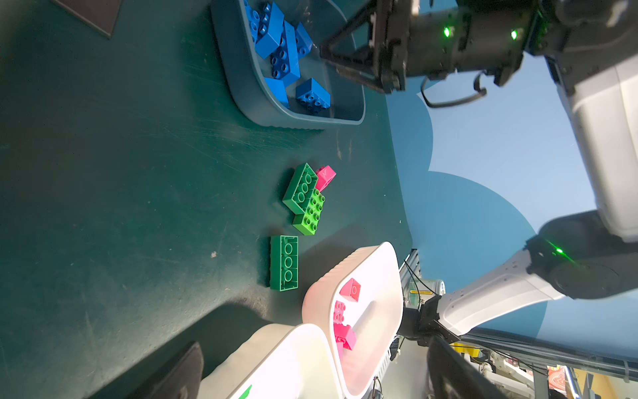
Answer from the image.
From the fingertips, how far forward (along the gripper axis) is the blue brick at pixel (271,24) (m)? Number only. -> 0.275
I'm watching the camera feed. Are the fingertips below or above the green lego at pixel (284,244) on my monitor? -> below
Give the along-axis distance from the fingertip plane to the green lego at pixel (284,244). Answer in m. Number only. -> 0.174
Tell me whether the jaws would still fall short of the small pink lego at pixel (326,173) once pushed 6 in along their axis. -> yes
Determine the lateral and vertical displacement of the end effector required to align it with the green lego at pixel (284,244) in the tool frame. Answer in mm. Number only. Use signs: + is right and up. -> (-37, -72)
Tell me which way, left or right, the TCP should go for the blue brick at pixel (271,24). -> left
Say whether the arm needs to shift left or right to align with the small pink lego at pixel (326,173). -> right
